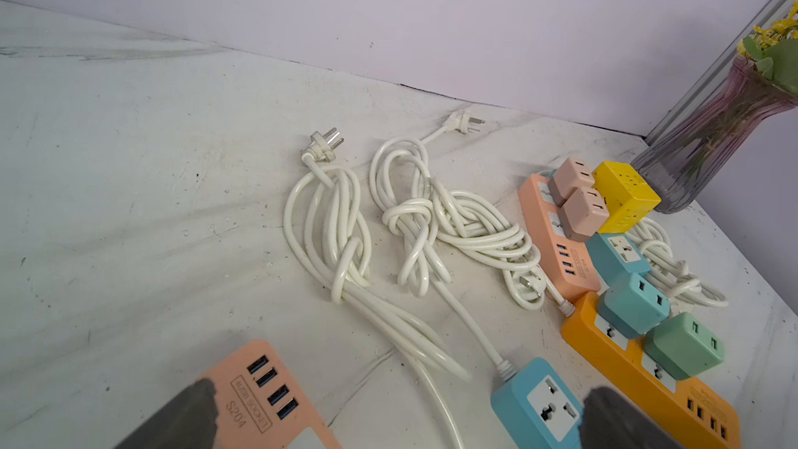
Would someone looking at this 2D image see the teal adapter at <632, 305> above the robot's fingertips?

Yes

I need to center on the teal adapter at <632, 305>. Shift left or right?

Right

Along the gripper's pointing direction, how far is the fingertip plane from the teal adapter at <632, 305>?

8.1 inches

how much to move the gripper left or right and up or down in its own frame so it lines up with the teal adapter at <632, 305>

8.3 inches right and 6.1 inches down

